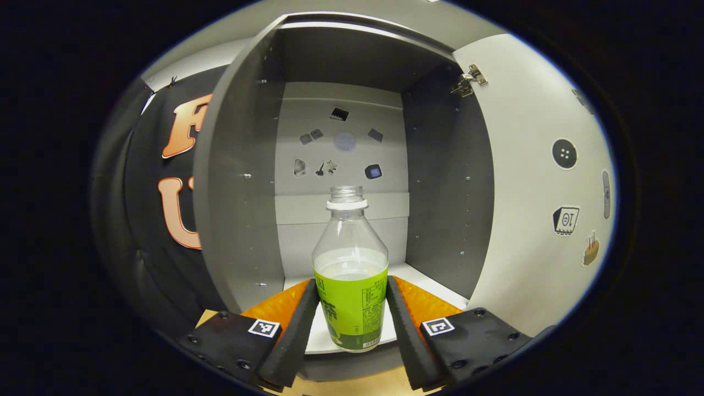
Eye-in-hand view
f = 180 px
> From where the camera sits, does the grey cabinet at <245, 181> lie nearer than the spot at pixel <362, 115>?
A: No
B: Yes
B
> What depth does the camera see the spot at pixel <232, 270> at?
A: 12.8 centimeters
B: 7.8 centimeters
A
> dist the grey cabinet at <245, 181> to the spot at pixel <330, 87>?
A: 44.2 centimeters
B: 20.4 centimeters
A
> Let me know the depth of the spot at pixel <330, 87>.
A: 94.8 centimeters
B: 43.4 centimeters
B
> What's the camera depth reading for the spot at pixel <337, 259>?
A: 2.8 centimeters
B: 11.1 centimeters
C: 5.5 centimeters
B
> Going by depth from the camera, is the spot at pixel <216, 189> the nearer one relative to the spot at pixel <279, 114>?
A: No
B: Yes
B
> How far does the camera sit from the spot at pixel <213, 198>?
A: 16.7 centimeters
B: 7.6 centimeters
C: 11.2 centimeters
C
